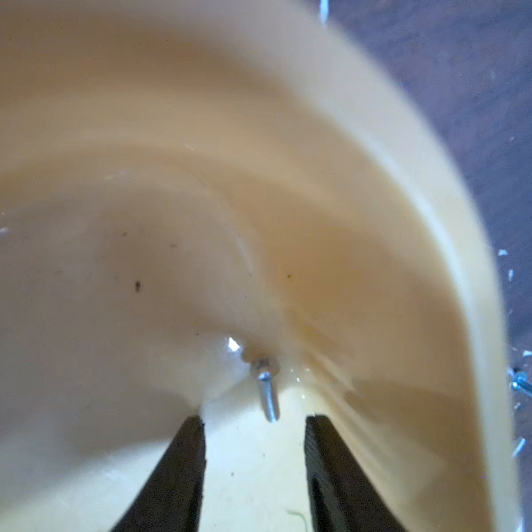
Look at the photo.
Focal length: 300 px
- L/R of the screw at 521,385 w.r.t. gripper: Right.
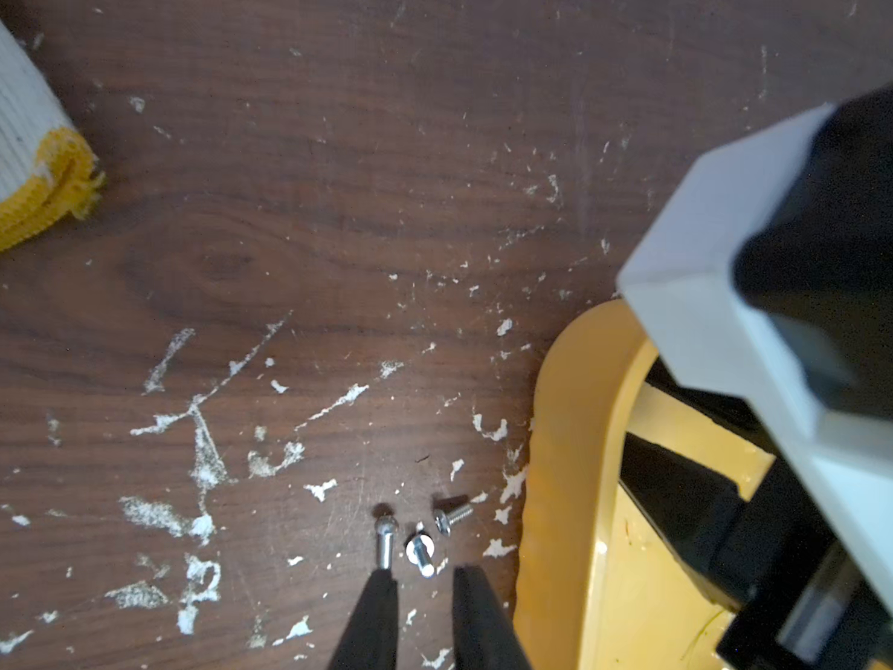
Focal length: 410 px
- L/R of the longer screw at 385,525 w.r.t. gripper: Left.
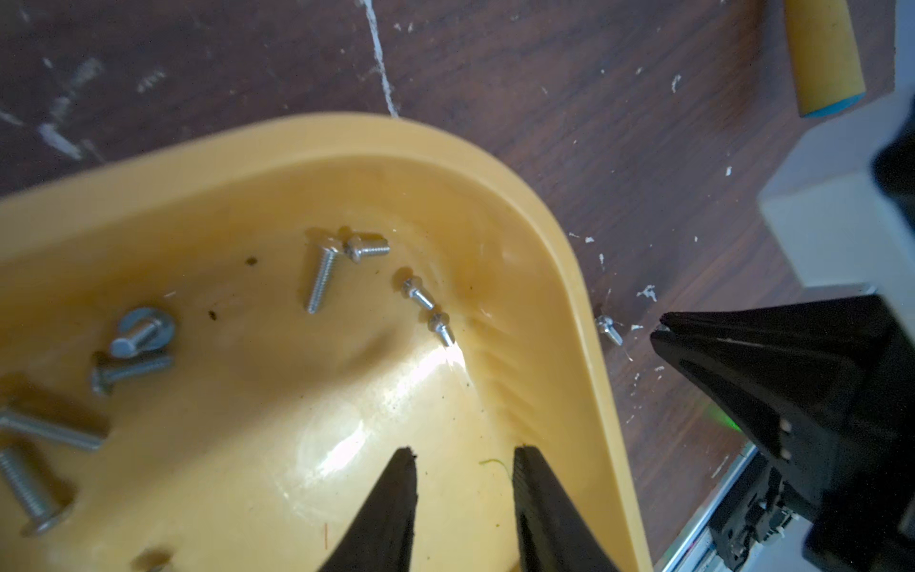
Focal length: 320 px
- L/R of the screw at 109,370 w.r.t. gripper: Left.
